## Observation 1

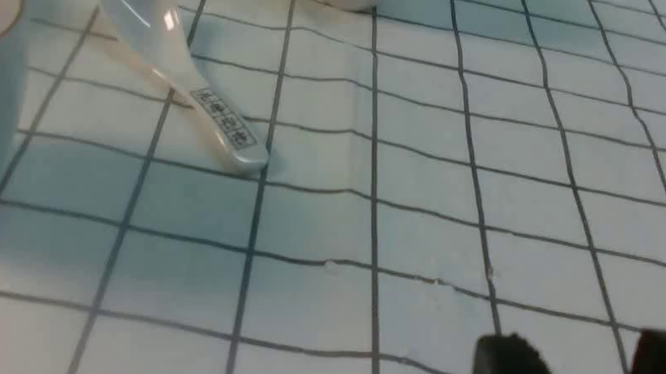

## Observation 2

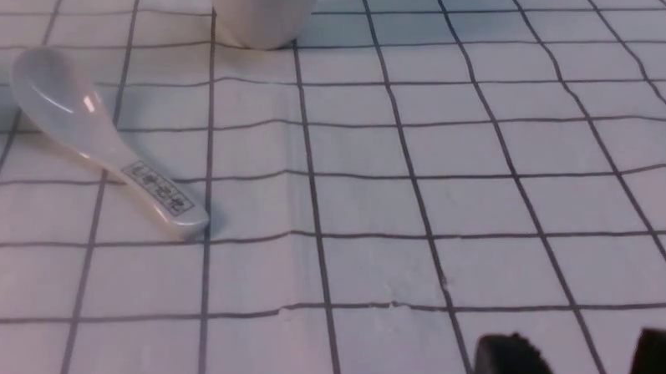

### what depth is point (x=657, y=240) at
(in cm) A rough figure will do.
33

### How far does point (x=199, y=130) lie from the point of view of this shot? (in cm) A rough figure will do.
38

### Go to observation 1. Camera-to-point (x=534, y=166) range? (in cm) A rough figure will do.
36

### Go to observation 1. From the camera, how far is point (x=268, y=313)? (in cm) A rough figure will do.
27

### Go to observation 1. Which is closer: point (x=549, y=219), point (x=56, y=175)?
point (x=56, y=175)

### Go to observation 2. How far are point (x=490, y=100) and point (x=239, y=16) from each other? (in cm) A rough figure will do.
14

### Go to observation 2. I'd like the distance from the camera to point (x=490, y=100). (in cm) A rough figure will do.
41

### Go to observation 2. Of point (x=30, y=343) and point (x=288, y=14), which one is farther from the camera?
point (x=288, y=14)

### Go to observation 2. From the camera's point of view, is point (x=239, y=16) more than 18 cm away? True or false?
true

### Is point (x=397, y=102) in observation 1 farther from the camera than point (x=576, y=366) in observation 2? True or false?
true

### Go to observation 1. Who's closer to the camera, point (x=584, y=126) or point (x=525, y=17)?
point (x=584, y=126)

